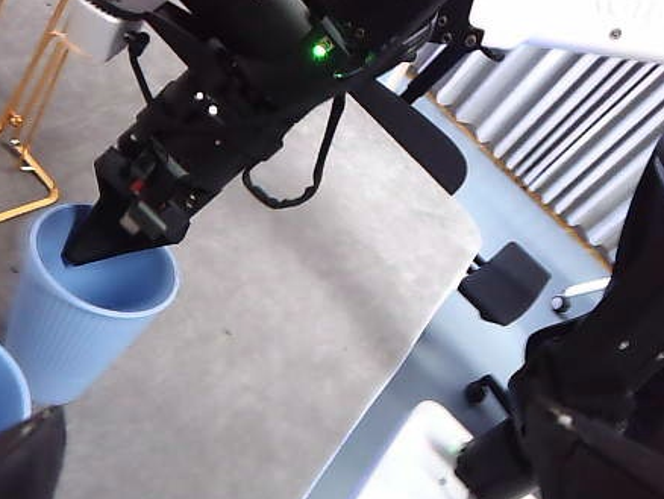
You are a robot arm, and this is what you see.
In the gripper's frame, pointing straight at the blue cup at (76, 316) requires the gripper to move down.
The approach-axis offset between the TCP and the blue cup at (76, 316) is 21.7 cm.
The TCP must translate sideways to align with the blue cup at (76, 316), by 11.6 cm left.
